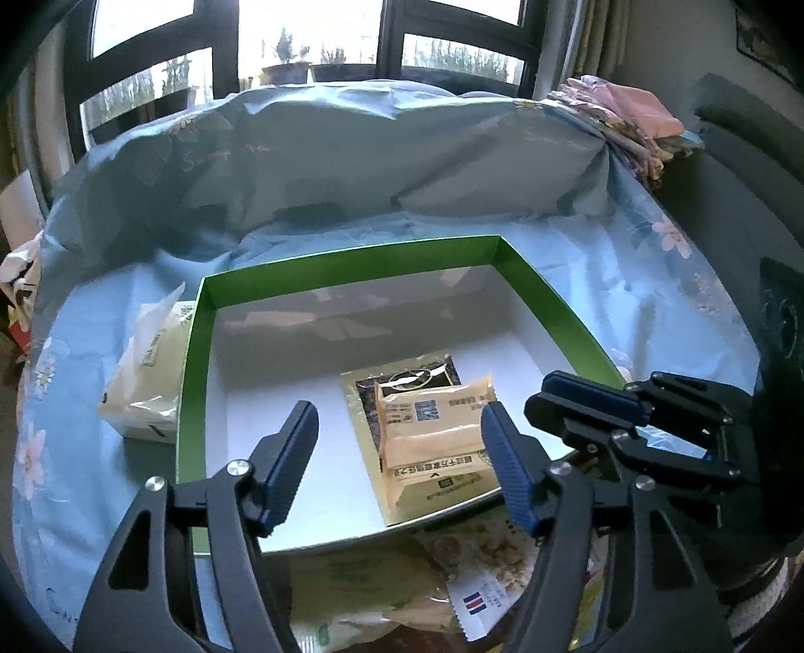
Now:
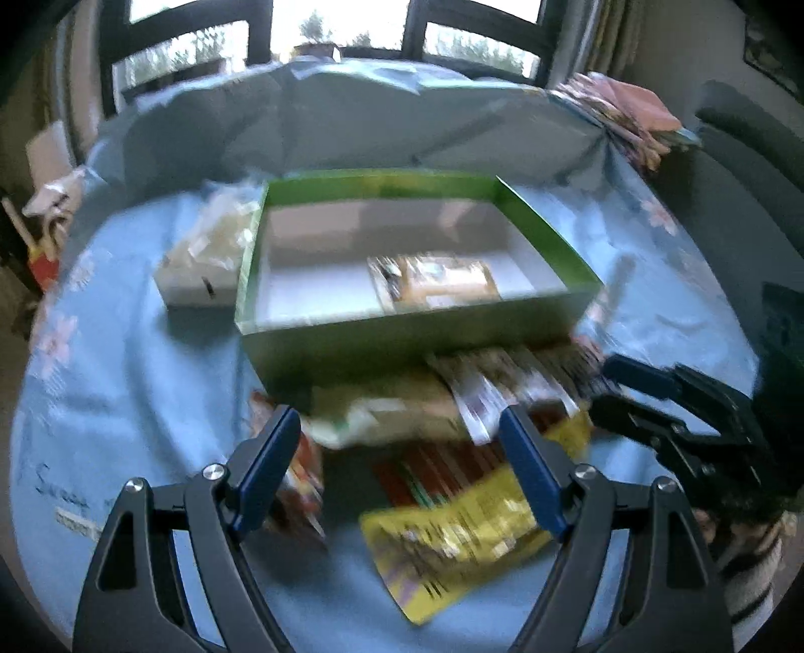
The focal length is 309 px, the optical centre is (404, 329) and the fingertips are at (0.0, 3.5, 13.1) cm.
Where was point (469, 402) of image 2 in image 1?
[466, 596]
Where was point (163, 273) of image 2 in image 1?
[105, 411]
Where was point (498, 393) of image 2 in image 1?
[501, 587]
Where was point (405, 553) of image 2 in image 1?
out of view
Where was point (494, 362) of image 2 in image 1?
[498, 531]
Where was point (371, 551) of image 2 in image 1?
out of view
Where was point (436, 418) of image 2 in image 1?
[425, 625]
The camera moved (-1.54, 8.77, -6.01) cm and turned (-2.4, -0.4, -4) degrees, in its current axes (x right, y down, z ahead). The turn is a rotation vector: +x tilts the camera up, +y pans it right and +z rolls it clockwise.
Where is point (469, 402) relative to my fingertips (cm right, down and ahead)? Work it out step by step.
Same point in image 1: (466, 596)
Lens distortion: too large to triangulate
Depth: about 17.0 cm
Right of the camera: about 3.7 cm
Down from the camera: about 4.2 cm
Offset = (right, down, depth) - fingertips = (3.7, 4.2, 17.0) - (0.0, 3.5, 13.1) = (3.7, 0.7, 3.9) cm
Is that point where the fingertips would close? no
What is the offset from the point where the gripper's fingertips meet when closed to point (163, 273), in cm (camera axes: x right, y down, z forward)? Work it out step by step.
Same point in image 1: (105, 411)
Lens distortion: too large to triangulate
Depth: about 20.2 cm
Right of the camera: about -20.7 cm
Down from the camera: about -4.8 cm
Offset = (right, down, depth) - fingertips = (-20.7, -4.8, 20.2) - (0.0, 3.5, 13.1) = (-20.7, -8.3, 7.1) cm
Is that point where the fingertips would close? no
